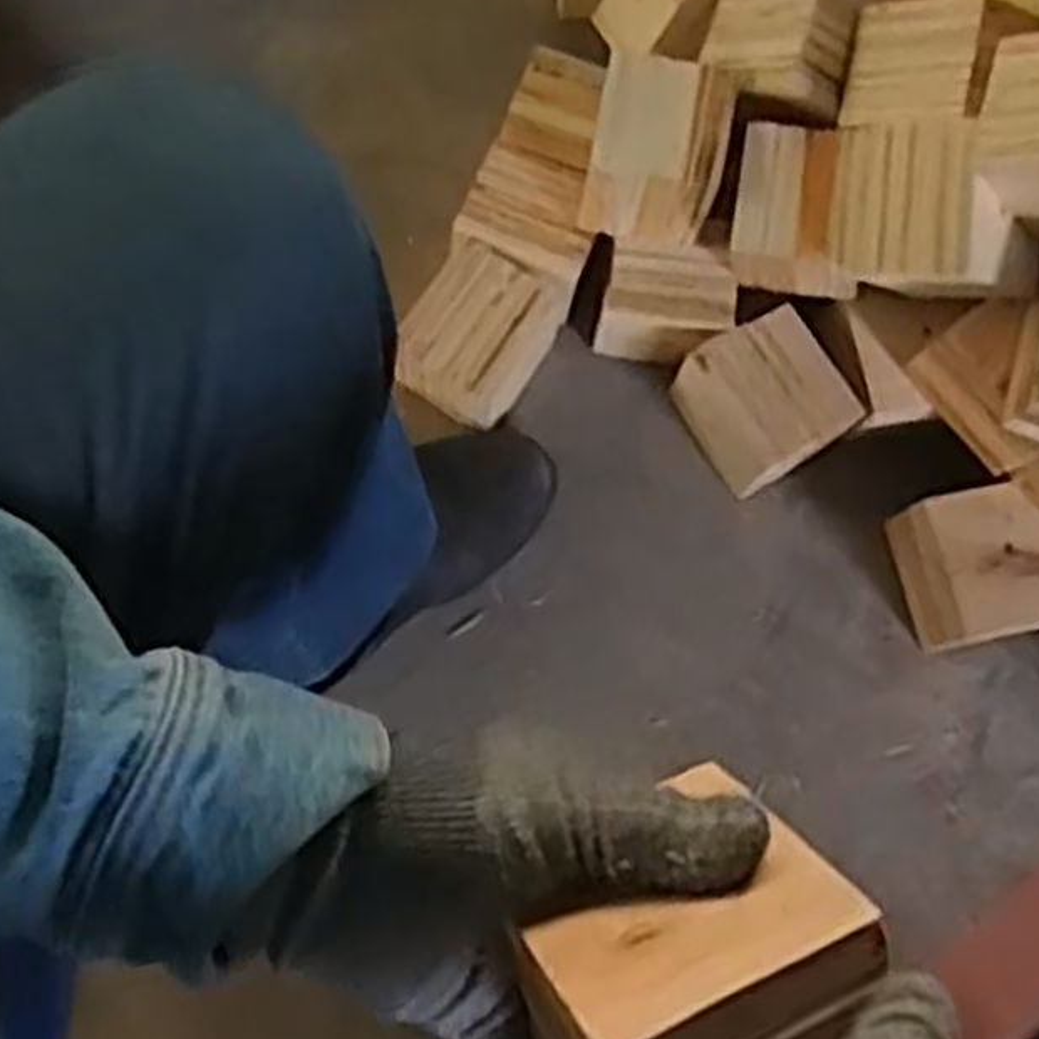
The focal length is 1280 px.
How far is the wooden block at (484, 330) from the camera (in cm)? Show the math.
Edges: (519, 264), (431, 409)
Physical size ≈ 12.3 cm
Apparent size = sqrt((519 - 431)^2 + (409 - 264)^2) = 170 px
Depth = focal length * physical size / apparent size = 1280 * 12.3 / 170 = 92.6 cm
